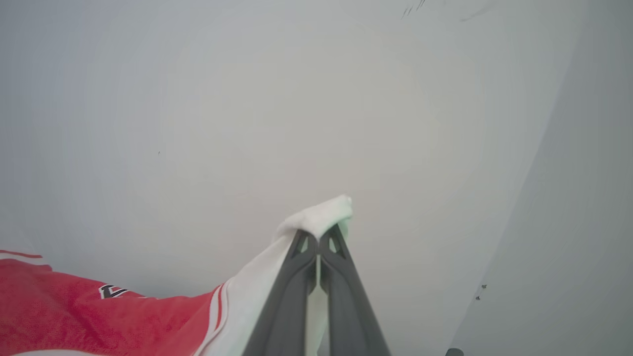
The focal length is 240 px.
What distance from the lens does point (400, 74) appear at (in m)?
0.346

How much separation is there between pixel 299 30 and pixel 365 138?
18.4cm

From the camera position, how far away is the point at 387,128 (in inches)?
14.44

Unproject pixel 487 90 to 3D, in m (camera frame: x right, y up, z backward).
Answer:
(0.235, 0.118, -0.332)

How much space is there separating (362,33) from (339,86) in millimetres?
77

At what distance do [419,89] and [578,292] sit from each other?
56.1cm

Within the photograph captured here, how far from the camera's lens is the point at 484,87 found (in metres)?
0.332

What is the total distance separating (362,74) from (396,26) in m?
0.076

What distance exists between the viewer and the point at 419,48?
0.333 metres

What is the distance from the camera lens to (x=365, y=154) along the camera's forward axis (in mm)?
381

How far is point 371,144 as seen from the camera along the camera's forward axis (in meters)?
0.376

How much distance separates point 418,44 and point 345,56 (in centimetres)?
9.9

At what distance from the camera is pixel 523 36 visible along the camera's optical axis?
30.8cm

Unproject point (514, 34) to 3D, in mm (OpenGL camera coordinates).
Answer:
(259, 186, -309)

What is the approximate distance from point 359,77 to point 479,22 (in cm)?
16.7

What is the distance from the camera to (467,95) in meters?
0.337

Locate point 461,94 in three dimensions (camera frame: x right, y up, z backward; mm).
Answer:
(202, 115, -338)

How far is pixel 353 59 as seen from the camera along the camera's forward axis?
1.155ft
